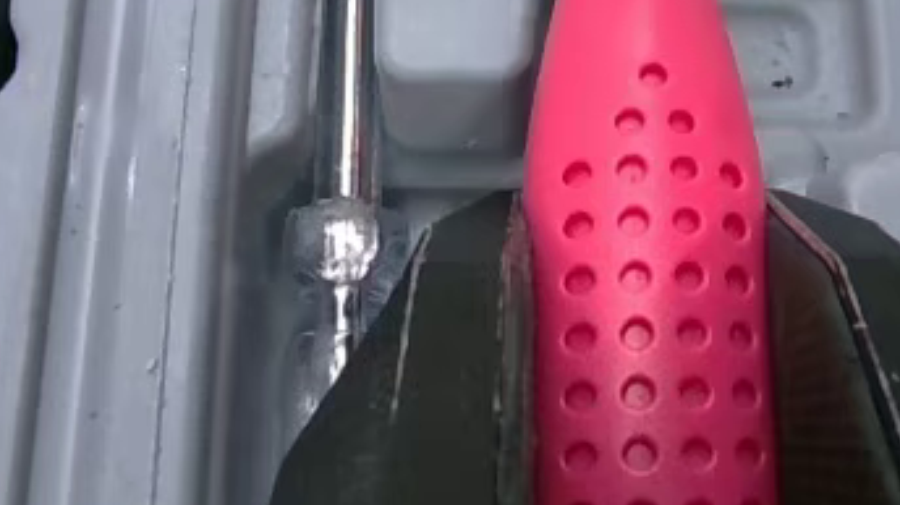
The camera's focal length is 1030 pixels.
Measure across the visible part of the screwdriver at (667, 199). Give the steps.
Actual size ≈ 2.2 cm
Endpoints: (524, 204), (762, 196)
Size in the image = √((762 - 524)² + (204 - 196)²) = 238 px
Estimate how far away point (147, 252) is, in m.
0.093
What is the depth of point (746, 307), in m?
0.087
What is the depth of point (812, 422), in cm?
7.4
